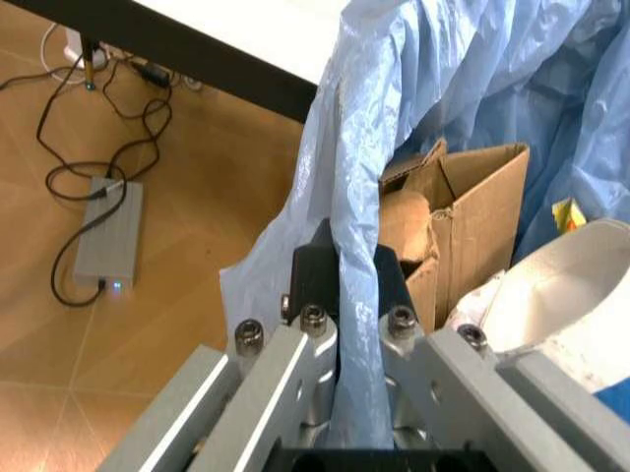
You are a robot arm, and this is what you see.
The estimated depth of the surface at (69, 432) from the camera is 0.711 metres.
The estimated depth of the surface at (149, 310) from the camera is 0.887 metres.
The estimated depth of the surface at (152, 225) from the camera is 0.998 metres.
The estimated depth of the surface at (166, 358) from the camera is 0.853 metres.
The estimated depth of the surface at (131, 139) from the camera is 1.099 metres.
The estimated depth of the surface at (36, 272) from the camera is 0.811 metres.
